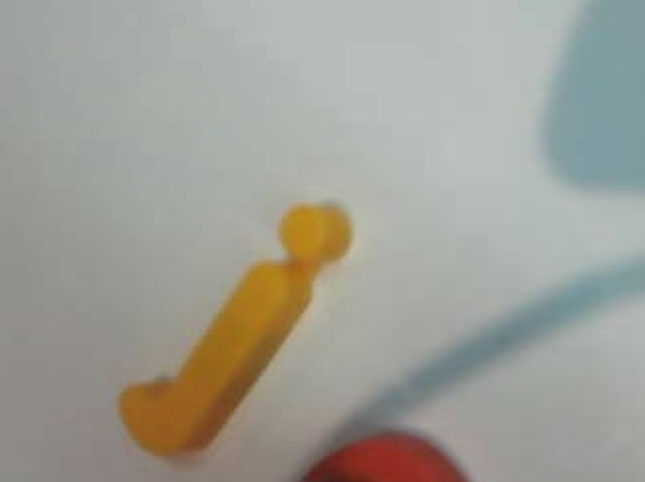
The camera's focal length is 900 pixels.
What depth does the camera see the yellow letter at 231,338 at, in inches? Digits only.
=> 4.5
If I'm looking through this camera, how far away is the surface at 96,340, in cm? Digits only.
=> 13.4
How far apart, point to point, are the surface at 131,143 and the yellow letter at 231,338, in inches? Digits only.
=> 1.4
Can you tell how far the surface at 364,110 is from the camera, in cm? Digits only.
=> 11.0
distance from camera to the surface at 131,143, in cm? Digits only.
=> 13.3
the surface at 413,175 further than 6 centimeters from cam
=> yes
